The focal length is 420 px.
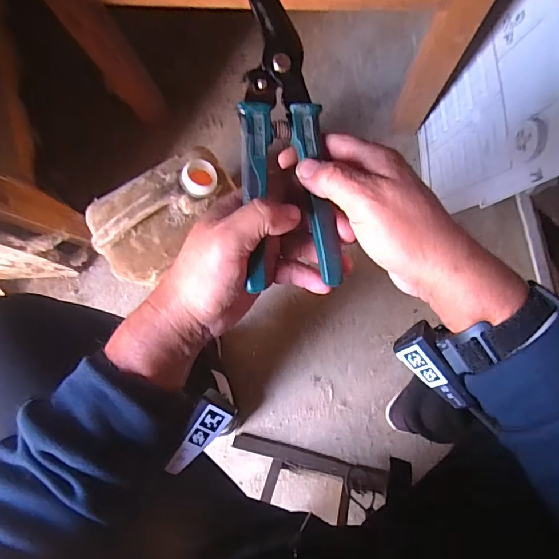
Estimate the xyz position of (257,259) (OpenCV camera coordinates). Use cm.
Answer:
(-1.4, -1.1, 29.7)

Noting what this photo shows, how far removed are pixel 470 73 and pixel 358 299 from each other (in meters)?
0.382

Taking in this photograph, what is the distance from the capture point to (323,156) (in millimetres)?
311

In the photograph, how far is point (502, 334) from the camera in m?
0.246

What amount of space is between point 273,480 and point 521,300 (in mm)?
604

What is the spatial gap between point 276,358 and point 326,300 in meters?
0.143

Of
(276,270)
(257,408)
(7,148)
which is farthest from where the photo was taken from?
(257,408)

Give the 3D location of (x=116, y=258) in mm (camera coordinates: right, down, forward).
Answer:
(-212, -23, 573)

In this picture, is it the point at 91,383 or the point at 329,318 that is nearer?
the point at 91,383

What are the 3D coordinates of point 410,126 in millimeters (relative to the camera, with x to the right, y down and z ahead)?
(225, -252, 743)

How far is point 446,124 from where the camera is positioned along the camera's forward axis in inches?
27.89

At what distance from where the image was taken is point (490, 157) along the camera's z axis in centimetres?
60.9

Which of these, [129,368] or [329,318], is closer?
[129,368]

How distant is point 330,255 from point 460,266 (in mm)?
93

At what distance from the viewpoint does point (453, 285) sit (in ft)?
0.828

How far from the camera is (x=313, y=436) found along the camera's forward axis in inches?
29.94

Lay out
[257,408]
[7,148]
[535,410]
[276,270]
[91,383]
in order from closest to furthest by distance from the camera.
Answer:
[535,410] → [91,383] → [276,270] → [7,148] → [257,408]

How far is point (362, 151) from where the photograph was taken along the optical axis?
0.963 ft

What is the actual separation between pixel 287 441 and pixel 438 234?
0.611m

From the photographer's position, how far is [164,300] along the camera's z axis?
29.3 centimetres

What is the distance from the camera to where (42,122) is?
76.2cm

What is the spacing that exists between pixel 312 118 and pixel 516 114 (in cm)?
38.8

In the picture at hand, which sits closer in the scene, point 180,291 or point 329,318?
point 180,291
